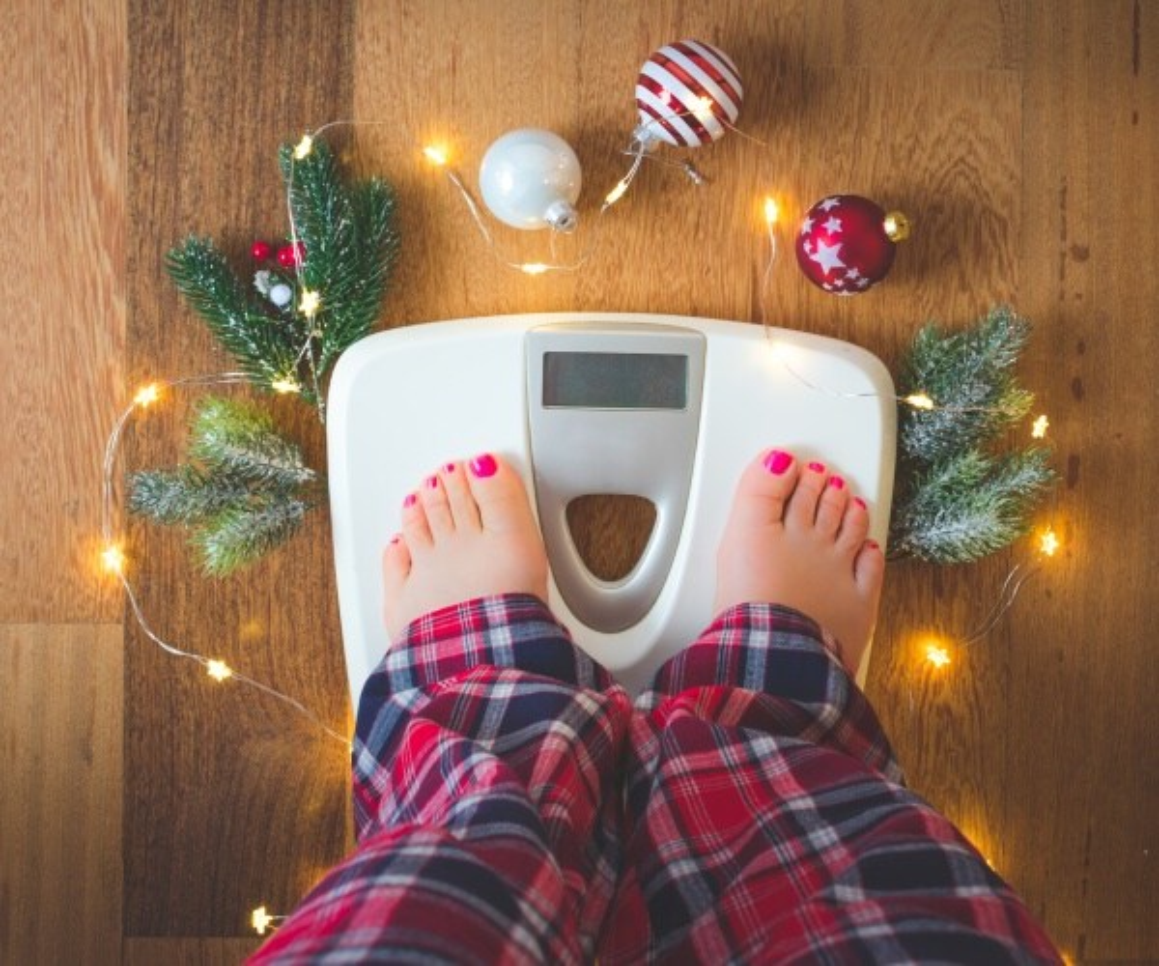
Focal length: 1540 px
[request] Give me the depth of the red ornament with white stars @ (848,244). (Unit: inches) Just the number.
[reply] 33.6
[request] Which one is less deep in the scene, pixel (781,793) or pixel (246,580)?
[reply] pixel (781,793)
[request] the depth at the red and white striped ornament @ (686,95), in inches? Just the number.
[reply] 33.7
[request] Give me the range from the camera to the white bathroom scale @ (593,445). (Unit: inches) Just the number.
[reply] 34.3
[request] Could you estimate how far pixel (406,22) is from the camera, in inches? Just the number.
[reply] 36.3
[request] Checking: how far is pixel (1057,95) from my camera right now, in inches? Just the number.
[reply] 36.9
